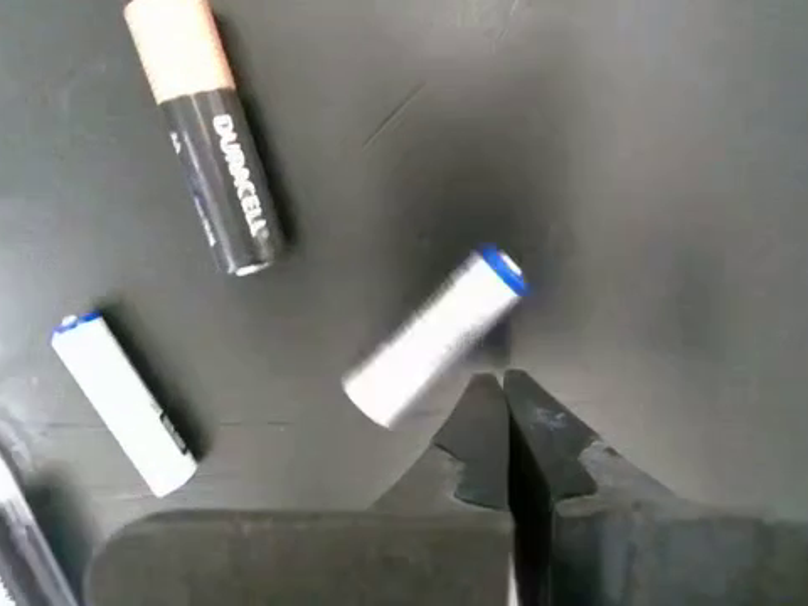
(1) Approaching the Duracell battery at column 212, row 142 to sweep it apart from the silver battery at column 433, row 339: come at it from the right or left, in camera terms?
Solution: Right
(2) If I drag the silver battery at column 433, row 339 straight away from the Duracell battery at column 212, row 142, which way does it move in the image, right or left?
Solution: Right
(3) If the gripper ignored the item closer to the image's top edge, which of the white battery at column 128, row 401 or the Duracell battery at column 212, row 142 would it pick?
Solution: The white battery
